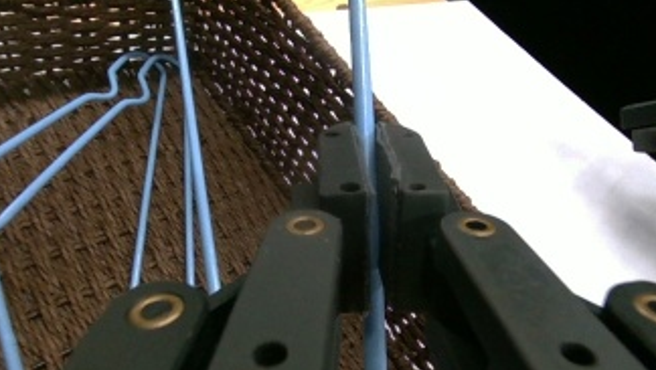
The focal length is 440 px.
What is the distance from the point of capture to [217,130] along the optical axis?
0.340 meters

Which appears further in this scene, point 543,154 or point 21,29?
point 543,154

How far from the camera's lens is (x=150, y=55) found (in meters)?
0.349

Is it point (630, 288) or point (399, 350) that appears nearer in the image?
point (630, 288)

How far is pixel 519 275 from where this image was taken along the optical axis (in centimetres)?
6.6

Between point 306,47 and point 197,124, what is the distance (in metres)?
0.118

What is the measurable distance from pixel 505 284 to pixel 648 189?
616mm

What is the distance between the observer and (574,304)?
59mm

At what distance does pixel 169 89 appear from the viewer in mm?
347

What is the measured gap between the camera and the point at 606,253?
42.6cm

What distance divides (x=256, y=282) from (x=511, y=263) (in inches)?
1.57

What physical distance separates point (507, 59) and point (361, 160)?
24.58 inches

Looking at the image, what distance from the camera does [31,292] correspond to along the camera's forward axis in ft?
0.732

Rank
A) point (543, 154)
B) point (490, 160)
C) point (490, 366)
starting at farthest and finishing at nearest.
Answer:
point (543, 154)
point (490, 160)
point (490, 366)

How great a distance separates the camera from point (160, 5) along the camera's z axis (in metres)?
0.325

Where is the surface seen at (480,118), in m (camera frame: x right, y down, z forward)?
(0.176, -0.077, 0.504)

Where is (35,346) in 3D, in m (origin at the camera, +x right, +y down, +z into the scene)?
(-0.139, 0.077, 0.209)

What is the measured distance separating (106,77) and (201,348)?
323 millimetres

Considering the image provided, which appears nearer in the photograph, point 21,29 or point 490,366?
point 490,366

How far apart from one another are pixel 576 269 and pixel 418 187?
37.9cm

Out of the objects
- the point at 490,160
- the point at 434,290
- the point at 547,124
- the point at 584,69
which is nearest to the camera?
the point at 434,290

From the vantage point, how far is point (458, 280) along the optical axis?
7.1 cm

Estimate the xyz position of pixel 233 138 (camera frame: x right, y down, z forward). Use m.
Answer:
(-0.072, -0.035, 0.340)
